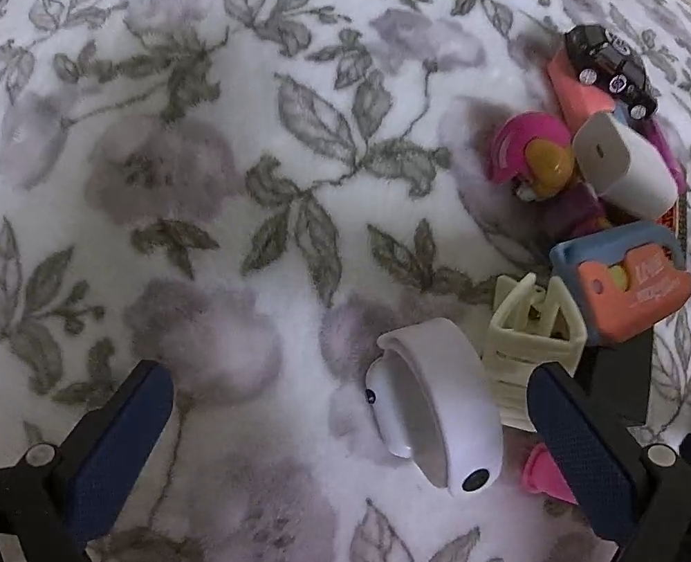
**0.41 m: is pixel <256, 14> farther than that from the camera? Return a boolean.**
false

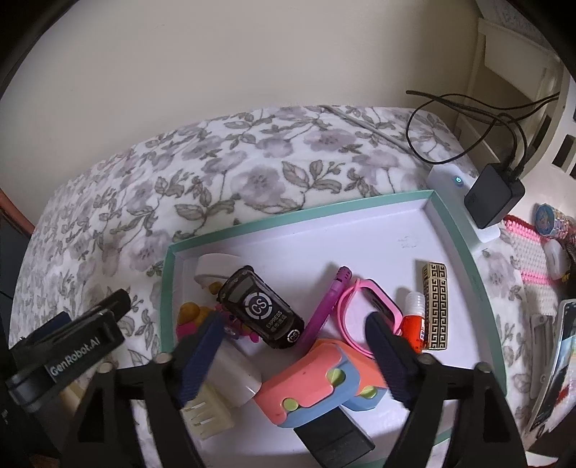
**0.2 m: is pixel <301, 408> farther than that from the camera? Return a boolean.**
false

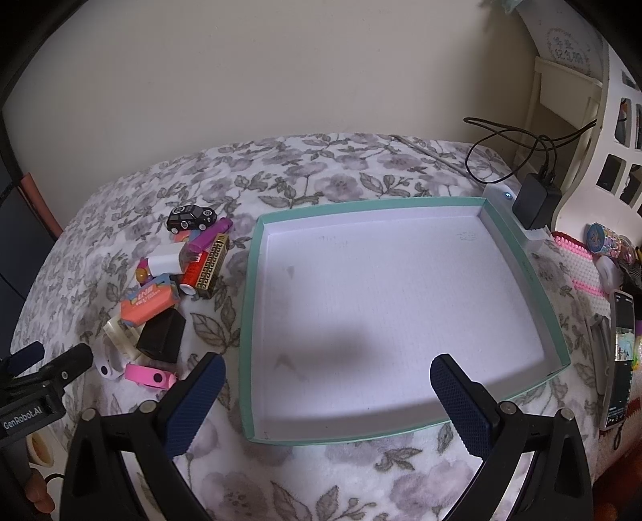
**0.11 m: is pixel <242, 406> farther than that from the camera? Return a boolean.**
true

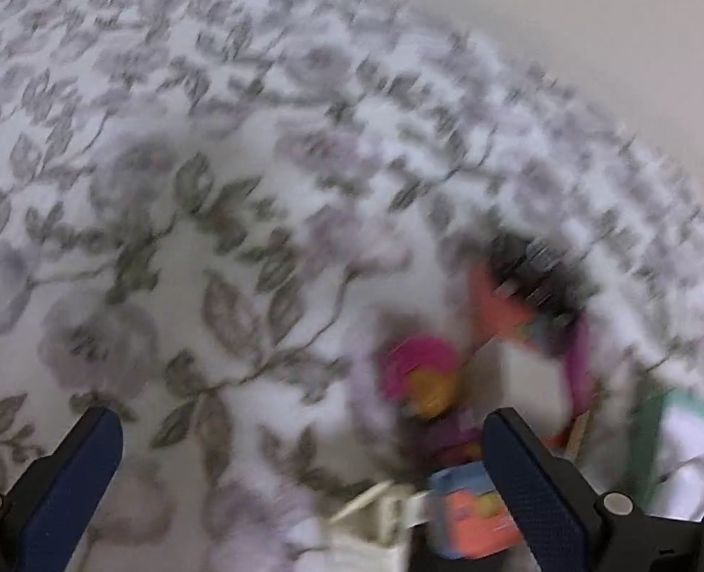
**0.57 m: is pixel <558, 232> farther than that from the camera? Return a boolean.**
false

